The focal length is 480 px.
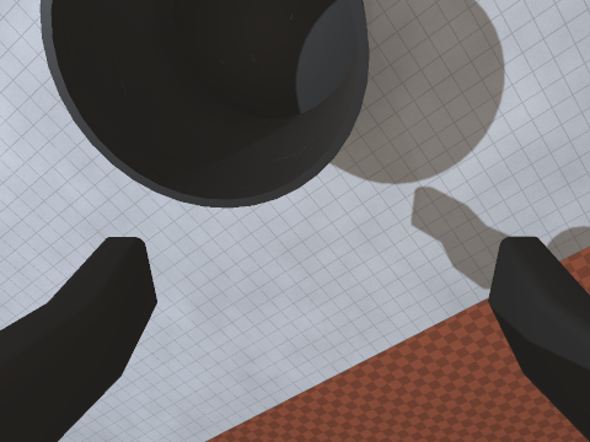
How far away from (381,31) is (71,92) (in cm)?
13.8

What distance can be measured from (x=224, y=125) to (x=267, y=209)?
0.064 meters

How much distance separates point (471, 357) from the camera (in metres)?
1.445

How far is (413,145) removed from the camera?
242 mm

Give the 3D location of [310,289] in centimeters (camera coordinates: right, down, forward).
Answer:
(1.0, 4.1, 29.0)

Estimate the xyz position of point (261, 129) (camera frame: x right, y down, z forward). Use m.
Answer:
(-0.015, -0.042, 0.224)

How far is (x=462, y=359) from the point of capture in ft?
4.760

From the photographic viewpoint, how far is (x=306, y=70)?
22.8cm

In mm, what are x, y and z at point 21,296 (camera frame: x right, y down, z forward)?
(-173, 48, 319)

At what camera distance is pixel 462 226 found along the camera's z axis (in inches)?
10.21

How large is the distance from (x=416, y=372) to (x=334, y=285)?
4.388 feet

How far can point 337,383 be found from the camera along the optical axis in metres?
1.555

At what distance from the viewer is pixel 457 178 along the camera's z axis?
0.247 m

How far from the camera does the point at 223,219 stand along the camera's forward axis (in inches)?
10.84

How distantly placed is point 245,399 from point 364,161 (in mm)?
194

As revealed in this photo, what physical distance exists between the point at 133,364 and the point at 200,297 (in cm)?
7.9

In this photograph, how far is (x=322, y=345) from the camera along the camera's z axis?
1.015 ft

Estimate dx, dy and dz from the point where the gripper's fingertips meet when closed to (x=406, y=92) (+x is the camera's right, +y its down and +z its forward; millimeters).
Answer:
(47, -76, 114)

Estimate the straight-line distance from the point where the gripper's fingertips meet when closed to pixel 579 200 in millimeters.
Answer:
194

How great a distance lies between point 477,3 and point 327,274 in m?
0.162
